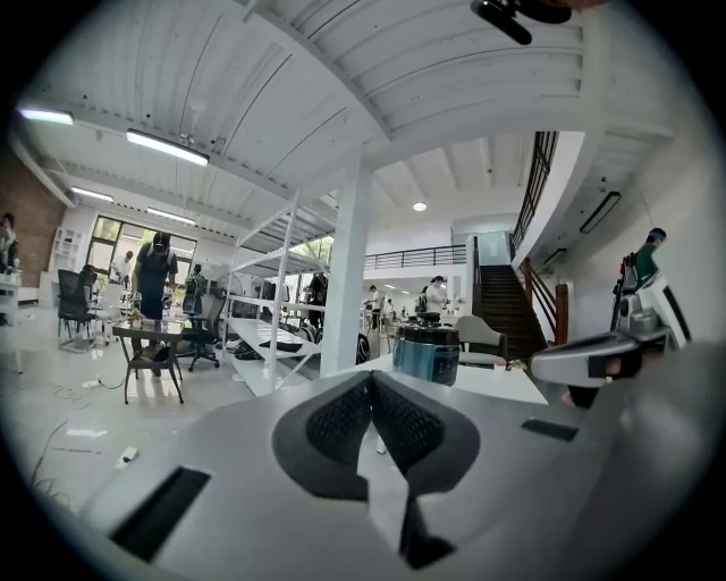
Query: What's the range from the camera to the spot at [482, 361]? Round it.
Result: About 107cm
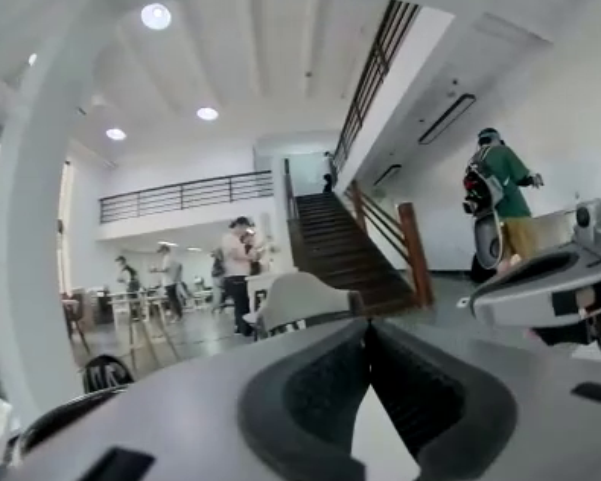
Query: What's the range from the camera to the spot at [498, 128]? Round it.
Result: About 190cm
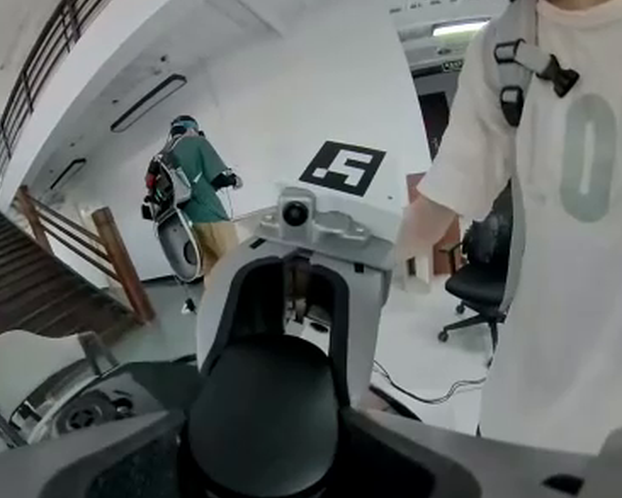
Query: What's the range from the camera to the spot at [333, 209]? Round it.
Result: About 19cm
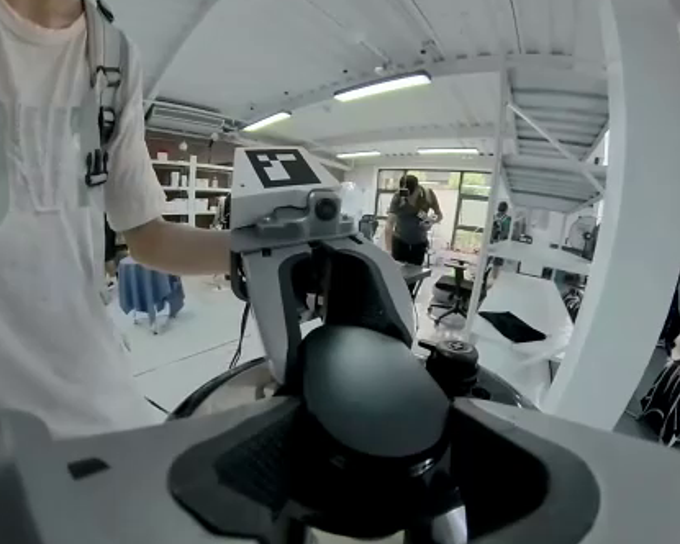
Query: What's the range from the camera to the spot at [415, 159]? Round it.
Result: About 510cm
